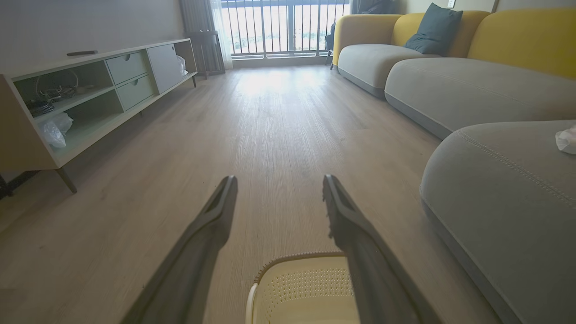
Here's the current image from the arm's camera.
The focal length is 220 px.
The range offset of the spot at (x=160, y=55) beyond the spot at (x=468, y=281) is 42.8 inches.
From where the picture was taken, the spot at (x=285, y=153) is about 46.2 inches away.
Of the spot at (x=521, y=240) and the spot at (x=438, y=163), the camera is closer to the spot at (x=521, y=240).
Along the camera's viewing axis, the spot at (x=232, y=163) is 43.6 inches out.
The camera sees the spot at (x=485, y=78) at a depth of 38.1 inches.
